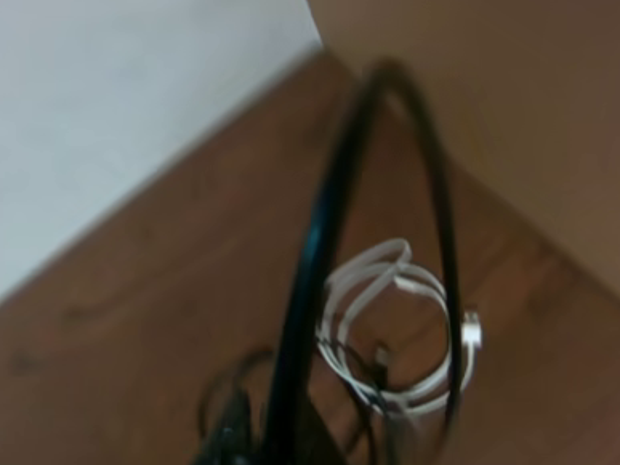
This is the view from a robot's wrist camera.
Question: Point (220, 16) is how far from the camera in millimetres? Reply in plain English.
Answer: Around 471 mm.

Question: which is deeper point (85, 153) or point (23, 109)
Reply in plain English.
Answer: It's point (85, 153).

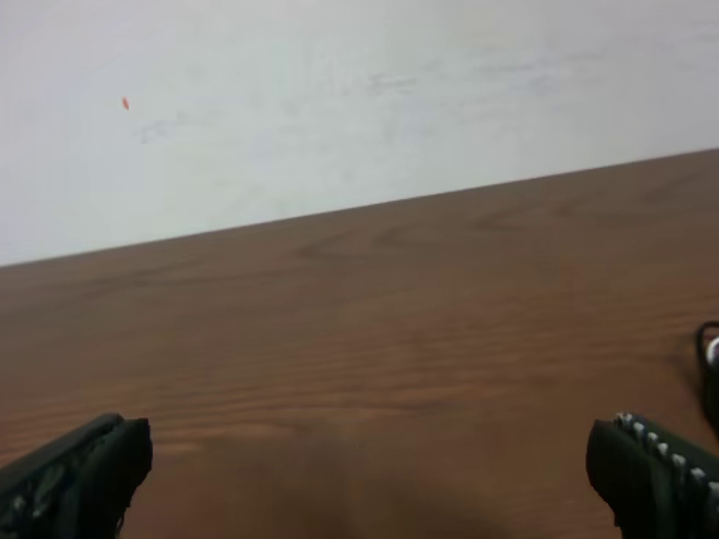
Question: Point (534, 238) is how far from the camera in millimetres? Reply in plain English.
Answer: Around 495 mm.

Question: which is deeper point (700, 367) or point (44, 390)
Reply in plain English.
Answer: It's point (44, 390).

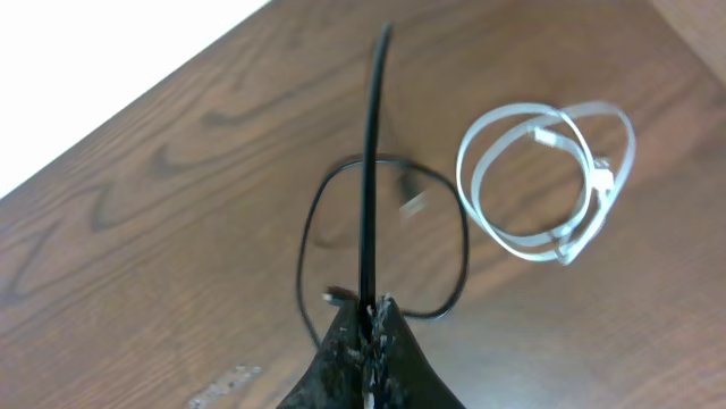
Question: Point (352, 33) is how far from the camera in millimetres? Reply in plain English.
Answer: Around 358 mm.

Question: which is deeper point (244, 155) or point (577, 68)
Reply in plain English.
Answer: It's point (244, 155).

